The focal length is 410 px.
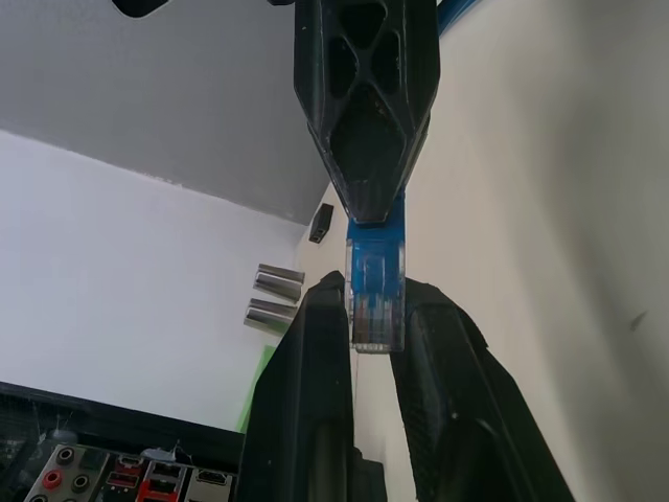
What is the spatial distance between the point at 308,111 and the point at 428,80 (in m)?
0.023

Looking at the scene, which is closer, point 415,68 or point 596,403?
point 415,68

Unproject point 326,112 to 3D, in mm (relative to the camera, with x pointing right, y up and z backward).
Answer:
(-1, 26, -75)

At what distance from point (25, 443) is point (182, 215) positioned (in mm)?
645

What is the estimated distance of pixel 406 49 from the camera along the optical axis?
0.073 m

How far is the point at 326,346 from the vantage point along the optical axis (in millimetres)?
68

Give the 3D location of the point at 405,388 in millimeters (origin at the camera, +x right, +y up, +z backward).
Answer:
(13, -25, -77)

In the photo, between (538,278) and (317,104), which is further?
(538,278)

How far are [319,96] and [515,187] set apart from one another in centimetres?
15.2

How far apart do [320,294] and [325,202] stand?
635mm

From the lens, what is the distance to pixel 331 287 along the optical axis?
8.2 centimetres

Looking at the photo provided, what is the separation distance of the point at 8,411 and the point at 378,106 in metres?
0.260

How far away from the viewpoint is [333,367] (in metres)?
0.064

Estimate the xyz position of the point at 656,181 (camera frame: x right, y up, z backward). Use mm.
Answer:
(102, 23, -128)

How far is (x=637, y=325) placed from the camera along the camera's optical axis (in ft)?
0.395

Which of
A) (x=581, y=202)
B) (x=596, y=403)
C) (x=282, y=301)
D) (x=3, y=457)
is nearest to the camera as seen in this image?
(x=596, y=403)

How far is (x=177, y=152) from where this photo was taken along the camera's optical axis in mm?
798

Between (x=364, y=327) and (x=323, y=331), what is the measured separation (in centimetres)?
1.1

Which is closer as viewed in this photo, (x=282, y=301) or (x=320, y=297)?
(x=320, y=297)

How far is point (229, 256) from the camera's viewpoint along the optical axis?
2.583 ft

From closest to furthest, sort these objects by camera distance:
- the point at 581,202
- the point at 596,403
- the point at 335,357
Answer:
1. the point at 335,357
2. the point at 596,403
3. the point at 581,202

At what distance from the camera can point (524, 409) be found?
62 mm

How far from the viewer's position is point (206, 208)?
2.747 ft
